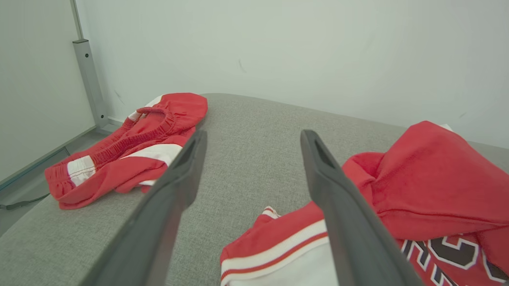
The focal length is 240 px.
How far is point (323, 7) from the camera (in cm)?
52.7
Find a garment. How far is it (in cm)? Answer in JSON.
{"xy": [124, 163], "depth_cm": 24.3}
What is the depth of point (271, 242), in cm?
17.3
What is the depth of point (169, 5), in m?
0.623
